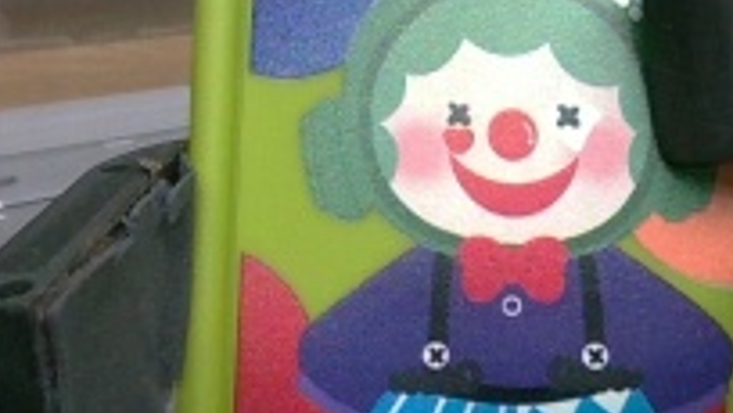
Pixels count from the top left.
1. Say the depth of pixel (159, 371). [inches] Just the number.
3
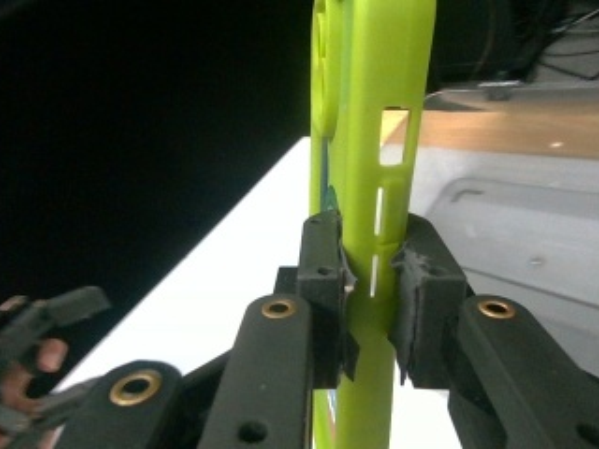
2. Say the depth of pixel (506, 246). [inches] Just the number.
13
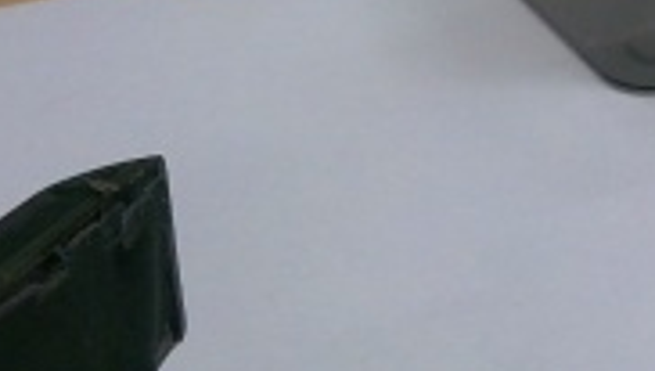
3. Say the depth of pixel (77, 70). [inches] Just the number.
14
